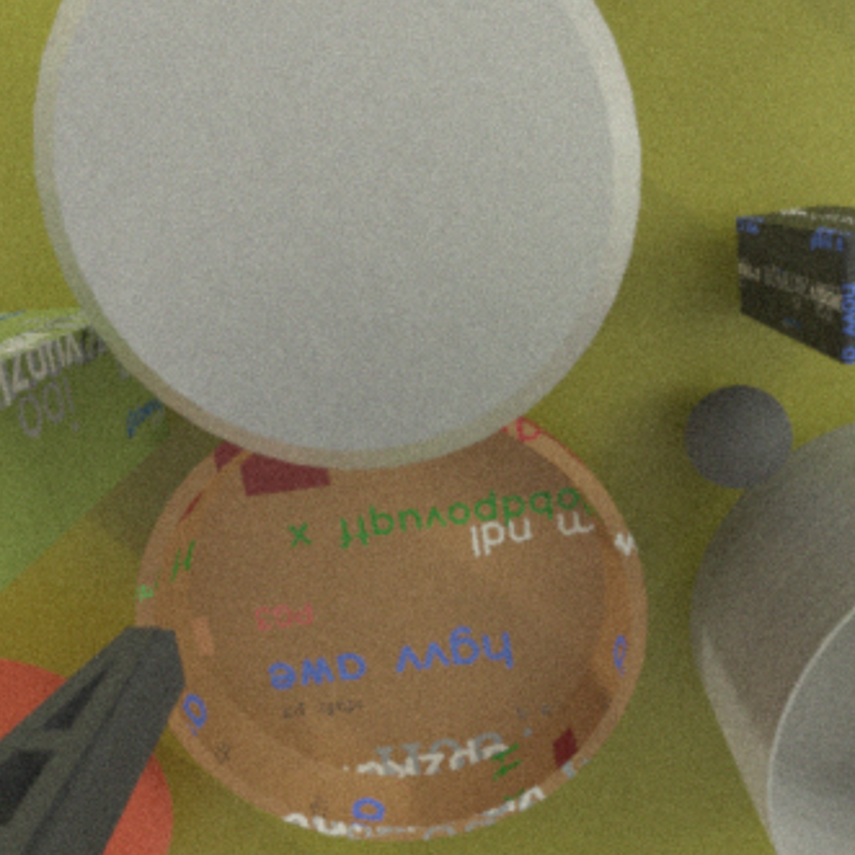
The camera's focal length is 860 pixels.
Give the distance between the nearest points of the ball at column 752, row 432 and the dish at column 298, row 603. 2.2 cm
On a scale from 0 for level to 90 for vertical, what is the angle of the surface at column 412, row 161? 0°
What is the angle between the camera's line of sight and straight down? 17°
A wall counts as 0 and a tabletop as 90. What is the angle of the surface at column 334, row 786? 16°
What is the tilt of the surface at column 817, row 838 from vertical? 1°
